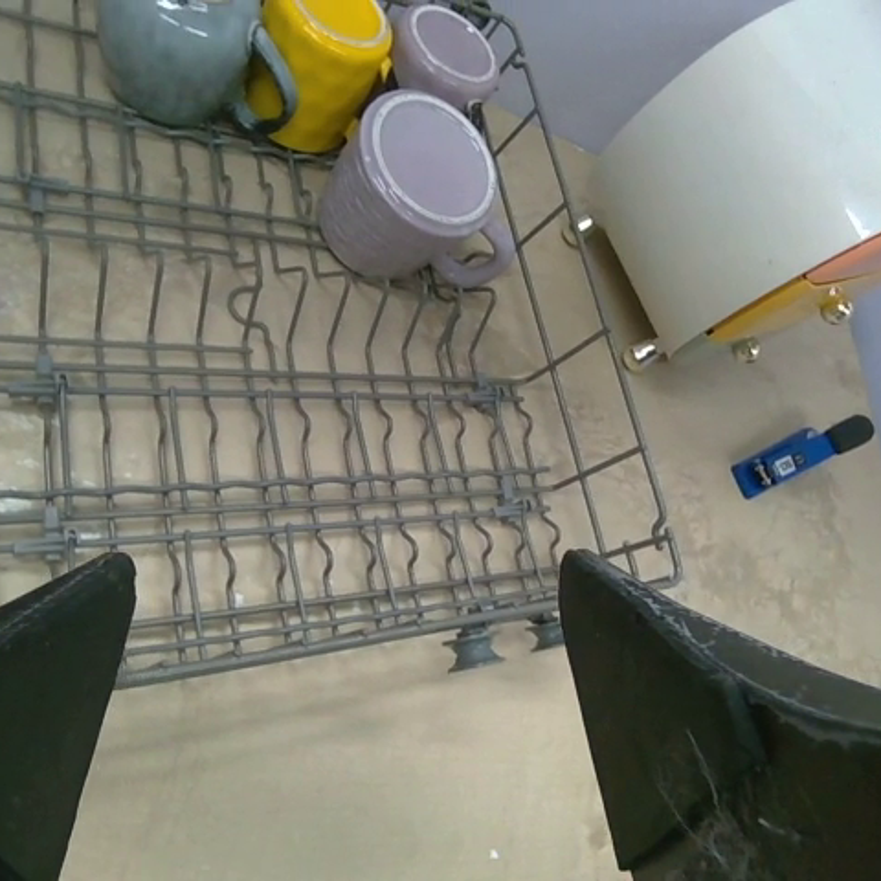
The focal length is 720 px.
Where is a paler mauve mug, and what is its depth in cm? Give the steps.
Location: (410, 188)
Edges: (412, 273), (431, 96)
Apparent size = √((431 − 412)² + (273 − 96)²) = 178 px
True size ≈ 11.2 cm
Distance from the camera = focal length × true size ÷ apparent size = 720 × 11.2 ÷ 178 = 45.3 cm
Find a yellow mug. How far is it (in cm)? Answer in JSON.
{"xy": [333, 44], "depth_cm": 43.9}
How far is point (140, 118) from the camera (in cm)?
46.5
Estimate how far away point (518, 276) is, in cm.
58.9
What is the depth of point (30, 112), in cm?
42.8
